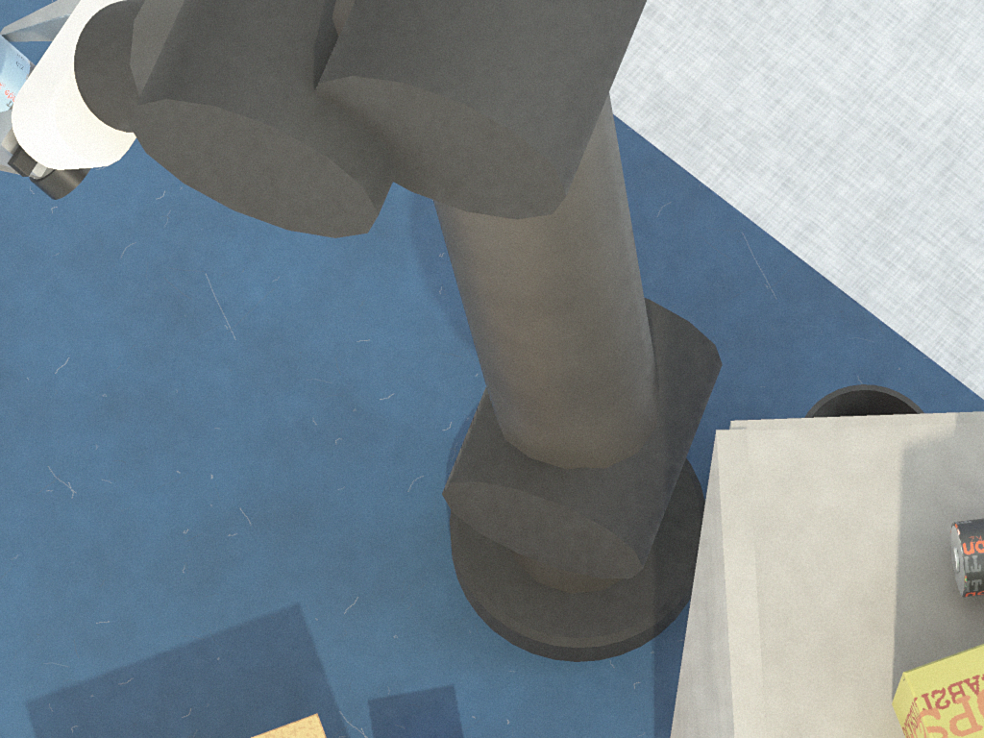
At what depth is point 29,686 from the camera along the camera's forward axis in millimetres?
1899

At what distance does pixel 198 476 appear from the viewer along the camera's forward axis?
6.360 ft

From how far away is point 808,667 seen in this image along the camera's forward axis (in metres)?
1.245

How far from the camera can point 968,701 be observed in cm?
119.6

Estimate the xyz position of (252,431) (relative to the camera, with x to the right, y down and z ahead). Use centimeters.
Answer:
(-12.9, 3.4, 194.7)

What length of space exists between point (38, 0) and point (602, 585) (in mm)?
475

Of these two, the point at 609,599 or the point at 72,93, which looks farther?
the point at 609,599

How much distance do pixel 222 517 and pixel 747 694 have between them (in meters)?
0.728

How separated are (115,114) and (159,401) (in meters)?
0.476

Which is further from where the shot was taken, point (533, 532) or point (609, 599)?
point (609, 599)

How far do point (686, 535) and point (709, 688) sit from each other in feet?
1.717

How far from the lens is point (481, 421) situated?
172.9 cm

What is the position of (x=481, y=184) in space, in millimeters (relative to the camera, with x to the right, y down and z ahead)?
(-4, -70, 1366)

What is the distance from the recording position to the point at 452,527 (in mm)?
1894

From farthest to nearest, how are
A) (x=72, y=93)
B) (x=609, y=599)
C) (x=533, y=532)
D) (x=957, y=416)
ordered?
(x=609, y=599), (x=533, y=532), (x=72, y=93), (x=957, y=416)

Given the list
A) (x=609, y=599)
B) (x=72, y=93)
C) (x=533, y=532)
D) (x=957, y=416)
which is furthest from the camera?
(x=609, y=599)

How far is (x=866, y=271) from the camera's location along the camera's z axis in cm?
285.3

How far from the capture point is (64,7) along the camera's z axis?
1592mm

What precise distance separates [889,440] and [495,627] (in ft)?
2.122

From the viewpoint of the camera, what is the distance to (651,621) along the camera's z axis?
1875mm

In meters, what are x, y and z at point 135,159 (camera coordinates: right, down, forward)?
(-0.197, -0.116, 2.003)

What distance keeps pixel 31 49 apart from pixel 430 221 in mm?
246

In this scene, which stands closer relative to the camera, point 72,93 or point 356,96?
point 356,96
